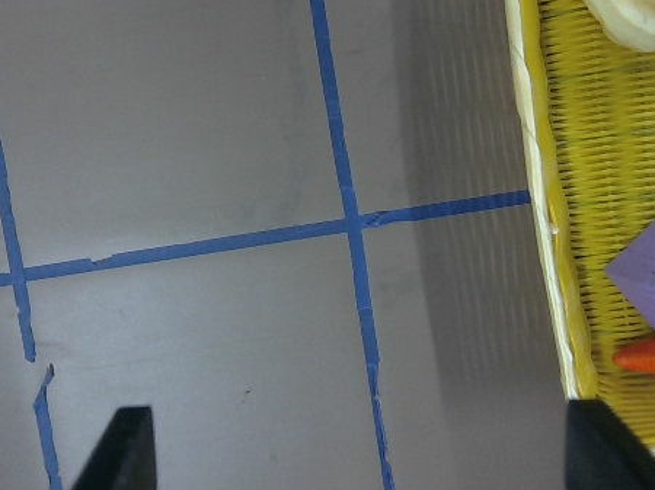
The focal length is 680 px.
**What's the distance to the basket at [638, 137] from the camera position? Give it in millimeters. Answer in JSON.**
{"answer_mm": 463}

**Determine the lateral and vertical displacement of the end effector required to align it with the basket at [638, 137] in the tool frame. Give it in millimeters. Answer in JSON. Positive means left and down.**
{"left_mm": -213, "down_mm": -52}

